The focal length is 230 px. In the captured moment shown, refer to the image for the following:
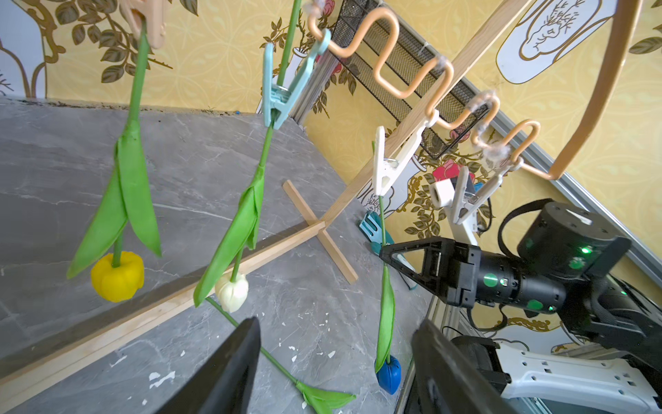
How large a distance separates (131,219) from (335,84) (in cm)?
74.1

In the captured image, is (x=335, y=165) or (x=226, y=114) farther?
(x=335, y=165)

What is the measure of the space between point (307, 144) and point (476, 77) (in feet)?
1.636

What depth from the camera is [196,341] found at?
0.970ft

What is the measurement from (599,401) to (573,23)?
647 millimetres

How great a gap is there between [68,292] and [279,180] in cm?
38.9

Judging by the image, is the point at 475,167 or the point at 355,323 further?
the point at 475,167

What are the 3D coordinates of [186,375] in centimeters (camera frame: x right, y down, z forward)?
(-17.2, 19.3, 27.2)

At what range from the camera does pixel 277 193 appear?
550 mm

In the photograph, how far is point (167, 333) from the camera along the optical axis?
0.933ft

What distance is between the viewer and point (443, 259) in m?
0.270

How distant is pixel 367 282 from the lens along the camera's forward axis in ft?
1.781

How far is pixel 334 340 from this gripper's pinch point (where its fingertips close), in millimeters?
362

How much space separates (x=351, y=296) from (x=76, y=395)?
39.4cm

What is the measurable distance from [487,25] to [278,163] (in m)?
0.486

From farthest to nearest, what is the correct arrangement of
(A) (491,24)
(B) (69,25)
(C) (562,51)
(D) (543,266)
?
(C) (562,51) > (B) (69,25) > (A) (491,24) > (D) (543,266)

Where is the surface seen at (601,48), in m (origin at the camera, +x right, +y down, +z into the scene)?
(0.544, -0.289, 0.466)

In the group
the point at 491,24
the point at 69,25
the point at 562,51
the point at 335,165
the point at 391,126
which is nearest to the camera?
the point at 491,24

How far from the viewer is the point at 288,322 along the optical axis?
0.380m

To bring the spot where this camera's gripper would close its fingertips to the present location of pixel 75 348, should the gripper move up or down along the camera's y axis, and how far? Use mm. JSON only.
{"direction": "down", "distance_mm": 74}

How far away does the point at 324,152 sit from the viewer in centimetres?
86.3

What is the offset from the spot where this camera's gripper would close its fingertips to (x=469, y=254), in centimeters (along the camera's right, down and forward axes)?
(14.8, 0.4, 15.5)

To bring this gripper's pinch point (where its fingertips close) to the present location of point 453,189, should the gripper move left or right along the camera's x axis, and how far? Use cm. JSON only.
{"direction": "right", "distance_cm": 14.5}

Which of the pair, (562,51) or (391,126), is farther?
(391,126)

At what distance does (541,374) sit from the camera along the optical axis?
0.362 m

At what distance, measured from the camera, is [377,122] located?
0.737 meters

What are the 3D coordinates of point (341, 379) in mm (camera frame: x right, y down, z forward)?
(14, 271, 374)
